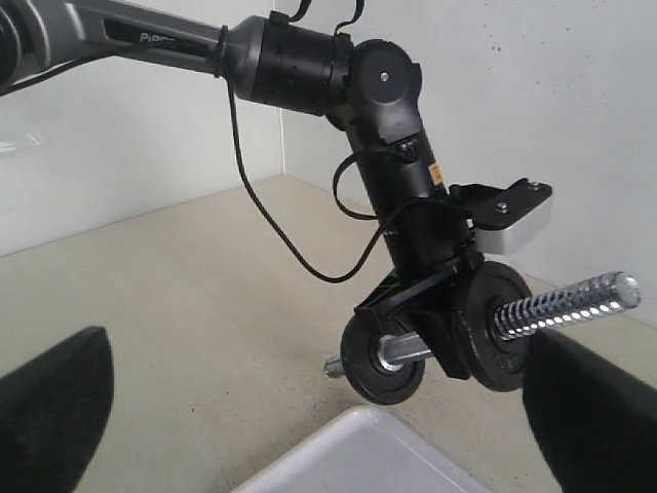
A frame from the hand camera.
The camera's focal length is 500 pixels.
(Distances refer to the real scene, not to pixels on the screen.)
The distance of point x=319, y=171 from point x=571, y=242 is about 54.2cm.
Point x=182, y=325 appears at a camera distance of 68.3cm.
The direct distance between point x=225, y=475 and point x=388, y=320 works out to 22.1cm.
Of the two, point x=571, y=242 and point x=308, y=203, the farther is point x=308, y=203.
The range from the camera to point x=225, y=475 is 46.8cm.
